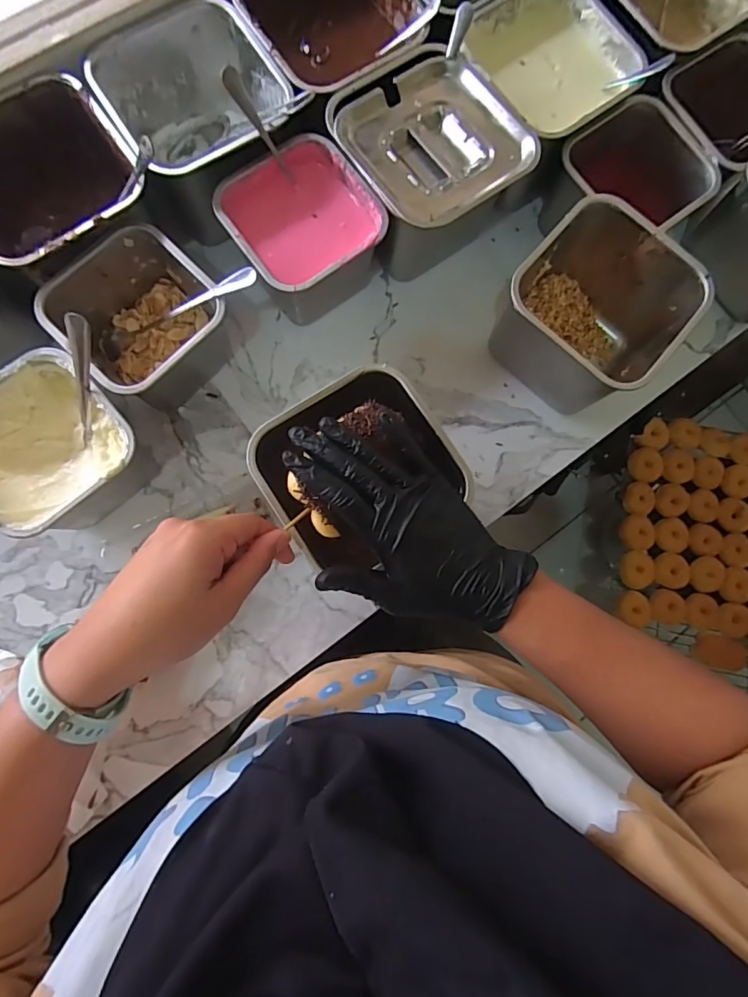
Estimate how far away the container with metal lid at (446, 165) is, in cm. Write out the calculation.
Opposite edges: (392, 70), (473, 240)
Real span ≈ 17.5 cm
Span in pixels = sqrt((473 - 392)^2 + (240 - 70)^2) = 188 px
Focal length ≈ 490 px
Depth = focal length * real span / span in pixels = 490 * 17.5 / 188 = 45.6 cm
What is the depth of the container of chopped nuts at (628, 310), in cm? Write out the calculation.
Opposite edges: (661, 231), (527, 389)
Real span ≈ 18.9 cm
Span in pixels = sqrt((661 - 527)^2 + (389 - 231)^2) = 207 px
Depth = focal length * real span / span in pixels = 490 * 18.9 / 207 = 44.7 cm
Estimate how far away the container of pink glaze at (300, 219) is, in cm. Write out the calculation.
Opposite edges: (263, 159), (356, 293)
Real span ≈ 14.9 cm
Span in pixels = sqrt((356 - 263)^2 + (293 - 159)^2) = 163 px
Depth = focal length * real span / span in pixels = 490 * 14.9 / 163 = 44.8 cm
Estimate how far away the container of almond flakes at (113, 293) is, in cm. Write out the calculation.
Opposite edges: (81, 258), (206, 382)
Real span ≈ 15.5 cm
Span in pixels = sqrt((206 - 81)^2 + (382 - 258)^2) = 176 px
Depth = focal length * real span / span in pixels = 490 * 15.5 / 176 = 43.2 cm
